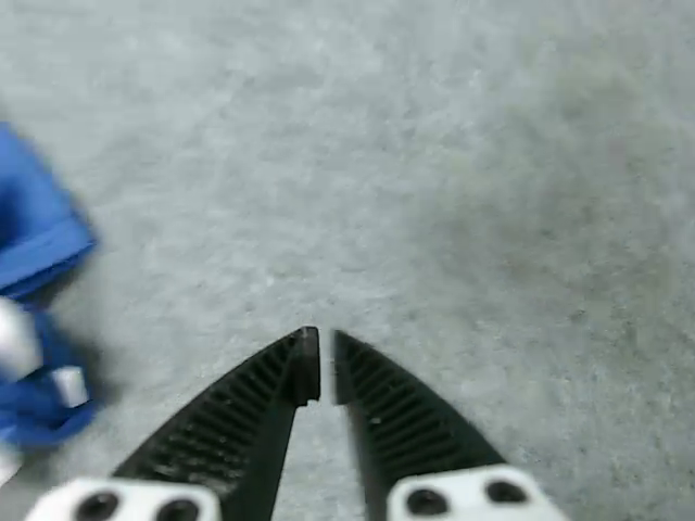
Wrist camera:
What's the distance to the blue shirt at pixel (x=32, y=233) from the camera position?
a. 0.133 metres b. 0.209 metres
b
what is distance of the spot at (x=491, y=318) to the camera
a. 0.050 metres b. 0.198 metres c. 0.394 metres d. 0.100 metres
b
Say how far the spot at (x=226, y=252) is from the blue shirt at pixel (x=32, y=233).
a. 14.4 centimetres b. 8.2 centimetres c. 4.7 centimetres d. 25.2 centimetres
b
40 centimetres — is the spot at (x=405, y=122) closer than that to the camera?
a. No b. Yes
b
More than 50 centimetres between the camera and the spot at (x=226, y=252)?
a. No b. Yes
a
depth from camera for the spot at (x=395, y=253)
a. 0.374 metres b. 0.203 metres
b
